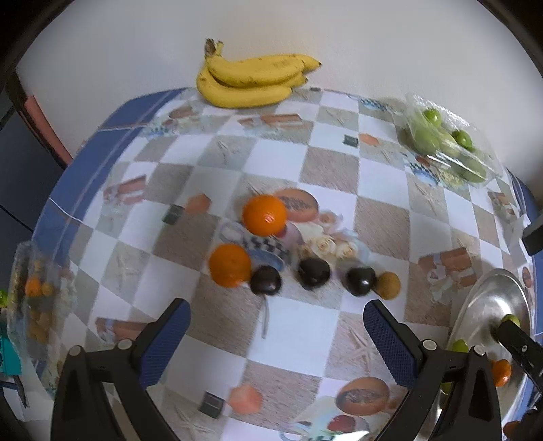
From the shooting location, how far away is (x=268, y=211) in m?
0.176

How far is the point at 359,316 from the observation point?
166mm

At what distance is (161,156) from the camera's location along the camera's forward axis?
260 millimetres

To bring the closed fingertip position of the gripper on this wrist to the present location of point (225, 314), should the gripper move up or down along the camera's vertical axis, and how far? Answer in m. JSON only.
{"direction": "down", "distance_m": 0.033}

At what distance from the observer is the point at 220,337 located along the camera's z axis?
0.164 metres

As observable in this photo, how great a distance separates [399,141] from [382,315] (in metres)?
0.285

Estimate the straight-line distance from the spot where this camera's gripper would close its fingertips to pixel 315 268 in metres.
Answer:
0.049

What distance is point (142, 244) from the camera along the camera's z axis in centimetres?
20.4

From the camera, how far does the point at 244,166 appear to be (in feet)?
0.779

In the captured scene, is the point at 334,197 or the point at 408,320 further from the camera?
the point at 334,197

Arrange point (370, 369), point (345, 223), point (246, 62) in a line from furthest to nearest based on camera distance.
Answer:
point (246, 62) > point (345, 223) > point (370, 369)

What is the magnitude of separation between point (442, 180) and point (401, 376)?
283mm

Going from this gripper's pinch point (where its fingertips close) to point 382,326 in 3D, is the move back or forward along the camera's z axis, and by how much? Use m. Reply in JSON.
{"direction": "back", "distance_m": 0.047}

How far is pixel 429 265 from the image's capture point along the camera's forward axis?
0.579 feet

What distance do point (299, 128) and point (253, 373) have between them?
29.7 cm

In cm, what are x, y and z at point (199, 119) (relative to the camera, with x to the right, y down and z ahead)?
(-12.9, -20.1, 29.3)

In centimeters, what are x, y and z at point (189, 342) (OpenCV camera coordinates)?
(-7.9, 9.5, 16.1)

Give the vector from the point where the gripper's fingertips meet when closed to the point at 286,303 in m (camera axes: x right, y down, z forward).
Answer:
(0.010, 0.021, 0.044)

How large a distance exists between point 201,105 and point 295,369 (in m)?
0.425

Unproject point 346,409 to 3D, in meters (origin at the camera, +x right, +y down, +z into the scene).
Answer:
(0.063, 0.150, 0.129)

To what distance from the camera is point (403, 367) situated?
61 mm

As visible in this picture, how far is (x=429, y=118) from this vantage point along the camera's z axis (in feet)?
0.774

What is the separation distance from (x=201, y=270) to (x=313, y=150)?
0.193 m

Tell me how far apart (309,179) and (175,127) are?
25.3cm

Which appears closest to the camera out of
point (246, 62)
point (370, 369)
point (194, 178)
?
point (370, 369)

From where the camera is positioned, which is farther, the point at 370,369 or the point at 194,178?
the point at 194,178

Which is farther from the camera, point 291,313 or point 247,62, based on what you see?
point 247,62
